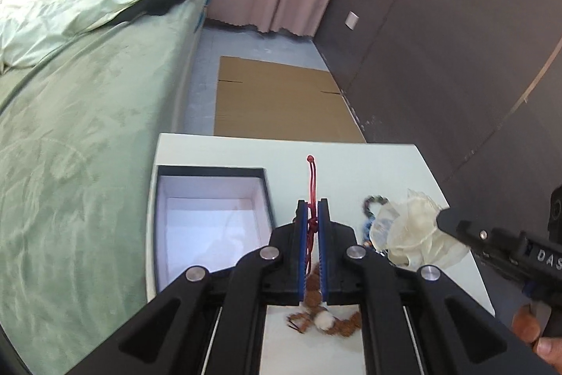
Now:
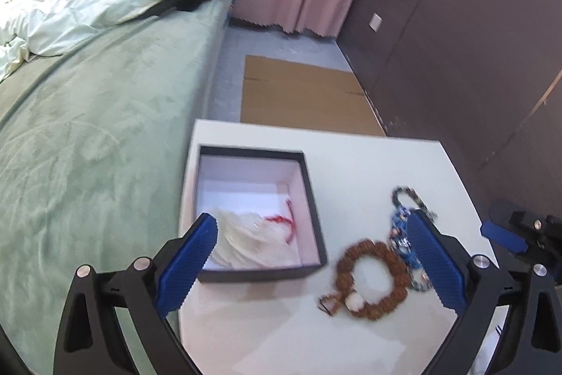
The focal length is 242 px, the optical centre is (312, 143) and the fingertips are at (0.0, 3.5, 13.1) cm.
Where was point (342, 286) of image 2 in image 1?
[311, 304]
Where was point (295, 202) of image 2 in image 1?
[258, 218]
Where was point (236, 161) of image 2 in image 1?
[197, 179]
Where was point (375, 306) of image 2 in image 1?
[347, 322]
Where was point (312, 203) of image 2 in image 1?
[272, 220]
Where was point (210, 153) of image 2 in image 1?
[169, 173]
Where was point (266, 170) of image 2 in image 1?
[229, 187]
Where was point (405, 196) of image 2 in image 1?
[377, 205]
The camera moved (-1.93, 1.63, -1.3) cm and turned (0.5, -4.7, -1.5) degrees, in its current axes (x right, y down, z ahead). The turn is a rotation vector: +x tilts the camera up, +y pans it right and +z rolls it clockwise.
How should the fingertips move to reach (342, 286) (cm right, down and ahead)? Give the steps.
Match in image 1: (311, 304)
Lens distortion: too large to triangulate
Depth ≈ 21.1 cm
Right of the camera ≈ 3.0 cm
Down from the camera ≈ 14.3 cm
From the fingertips = (right, down, depth) - fingertips = (3.0, 14.3, 21.1) - (0.0, 3.5, 13.1) = (3.0, 10.8, 8.0) cm
If I closed now, would that point be between the fingertips? no
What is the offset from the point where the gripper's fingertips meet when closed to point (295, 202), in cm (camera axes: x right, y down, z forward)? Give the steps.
Match in image 1: (258, 218)
Lens distortion: too large to triangulate
Depth ≈ 25.1 cm
Right of the camera ≈ -1.9 cm
Down from the camera ≈ 6.2 cm
From the fingertips = (right, down, depth) - fingertips = (-1.9, 6.2, 25.1) - (0.0, 3.5, 13.1) = (-1.9, 2.7, 12.0) cm
If I closed now, would that point be between the fingertips? no
